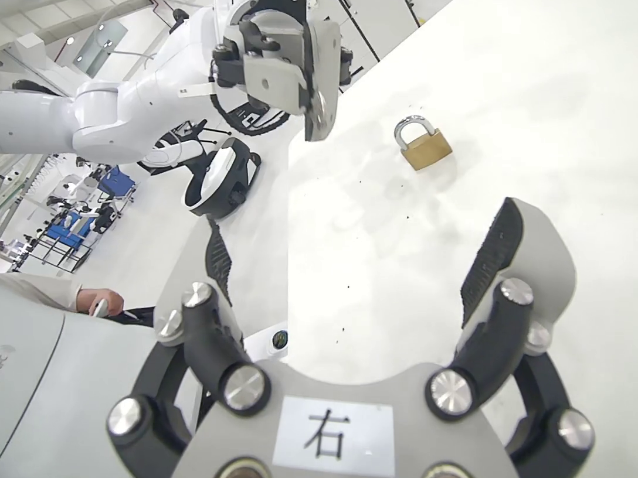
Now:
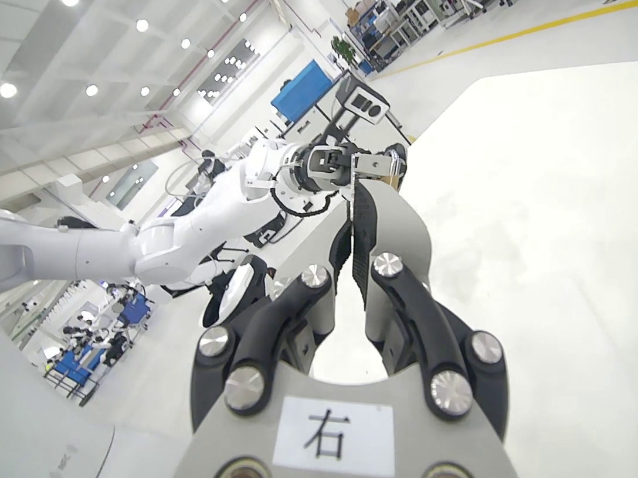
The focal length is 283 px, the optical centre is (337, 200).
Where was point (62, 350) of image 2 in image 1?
[53, 217]
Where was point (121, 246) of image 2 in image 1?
[50, 115]
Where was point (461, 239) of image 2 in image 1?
[493, 143]
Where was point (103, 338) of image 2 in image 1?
[90, 208]
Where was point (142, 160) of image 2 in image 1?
[109, 20]
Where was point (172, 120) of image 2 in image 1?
out of view
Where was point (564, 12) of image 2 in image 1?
out of view
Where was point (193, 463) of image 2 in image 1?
on the gripper
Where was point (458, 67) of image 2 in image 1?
out of view
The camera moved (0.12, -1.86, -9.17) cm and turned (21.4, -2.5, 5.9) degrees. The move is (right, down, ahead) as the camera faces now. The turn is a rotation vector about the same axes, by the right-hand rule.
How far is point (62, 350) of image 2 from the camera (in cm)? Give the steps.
In image 1: (53, 217)
Lens distortion: too large to triangulate
Depth: about 362.0 cm
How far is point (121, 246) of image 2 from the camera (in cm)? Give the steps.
In image 1: (50, 115)
Lens distortion: too large to triangulate
Depth: about 45.0 cm
